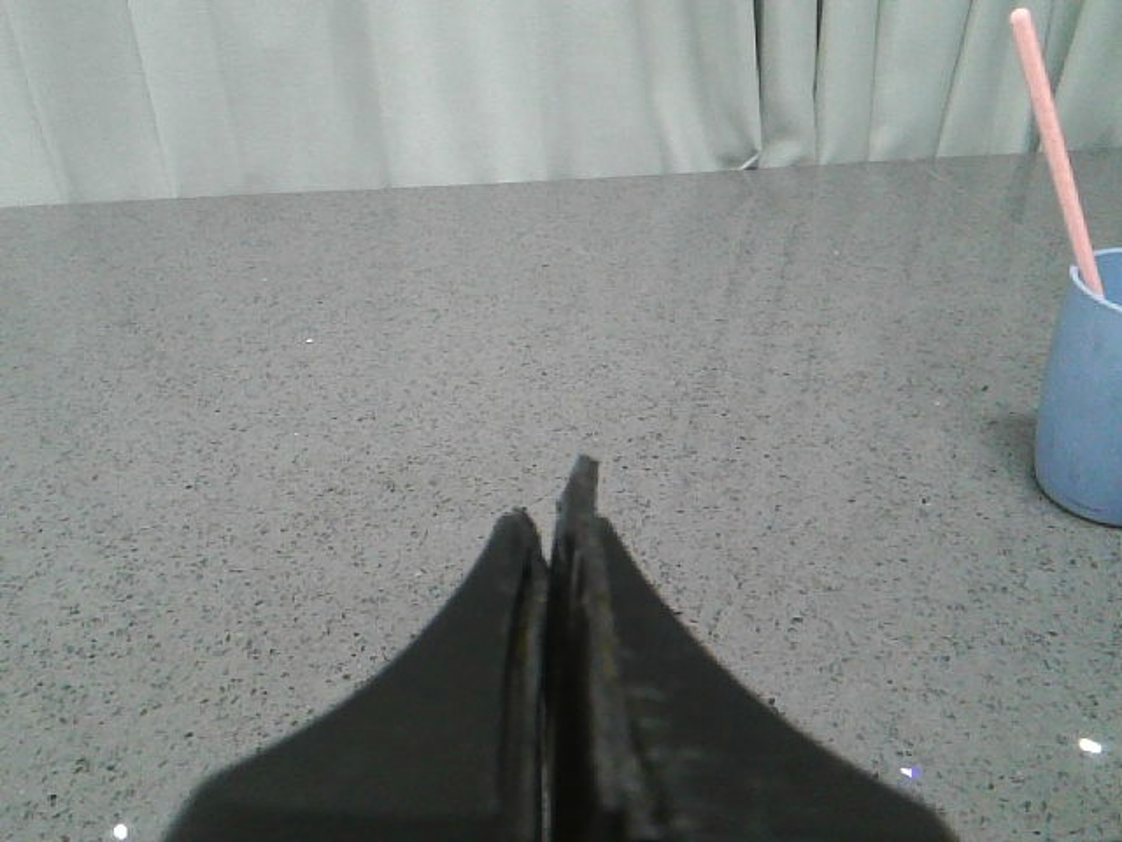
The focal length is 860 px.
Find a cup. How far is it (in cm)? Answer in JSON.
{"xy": [1080, 395], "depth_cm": 36.5}
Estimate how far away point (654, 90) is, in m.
0.77
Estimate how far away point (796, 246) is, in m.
0.66
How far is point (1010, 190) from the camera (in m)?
0.76
